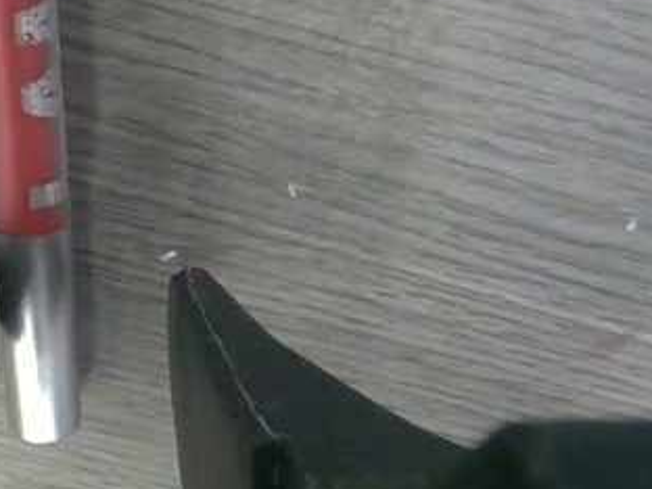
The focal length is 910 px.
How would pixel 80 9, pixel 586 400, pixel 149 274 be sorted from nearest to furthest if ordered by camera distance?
pixel 80 9 → pixel 149 274 → pixel 586 400

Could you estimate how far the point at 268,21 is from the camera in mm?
140

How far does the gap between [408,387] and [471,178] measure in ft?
0.134

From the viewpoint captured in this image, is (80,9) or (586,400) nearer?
(80,9)

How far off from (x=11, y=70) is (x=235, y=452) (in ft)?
0.222

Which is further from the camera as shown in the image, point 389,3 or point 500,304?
point 500,304

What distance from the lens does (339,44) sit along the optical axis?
144 millimetres

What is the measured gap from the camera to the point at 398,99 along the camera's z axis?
15.0 centimetres

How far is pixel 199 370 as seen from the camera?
4.27 inches

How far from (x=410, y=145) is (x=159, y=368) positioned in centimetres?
5.9

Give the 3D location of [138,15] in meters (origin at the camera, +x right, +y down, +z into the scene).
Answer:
(-0.028, -0.035, 0.136)

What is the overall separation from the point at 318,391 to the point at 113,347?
0.075 m

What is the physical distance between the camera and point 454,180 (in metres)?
0.157

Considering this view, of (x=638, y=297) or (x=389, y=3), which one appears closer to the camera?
(x=389, y=3)

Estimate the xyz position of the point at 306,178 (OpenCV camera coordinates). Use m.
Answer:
(-0.004, -0.011, 0.153)

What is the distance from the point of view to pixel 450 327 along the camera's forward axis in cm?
17.0

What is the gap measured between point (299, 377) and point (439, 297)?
0.072 meters

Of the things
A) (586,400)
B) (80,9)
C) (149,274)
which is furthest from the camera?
(586,400)

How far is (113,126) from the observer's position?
142 millimetres

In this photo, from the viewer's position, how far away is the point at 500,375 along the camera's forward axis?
0.176 meters

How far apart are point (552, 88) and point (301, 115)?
3.9 centimetres

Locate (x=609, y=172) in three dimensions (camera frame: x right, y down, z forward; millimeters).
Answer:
(44, -12, 162)

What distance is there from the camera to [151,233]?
0.152 m
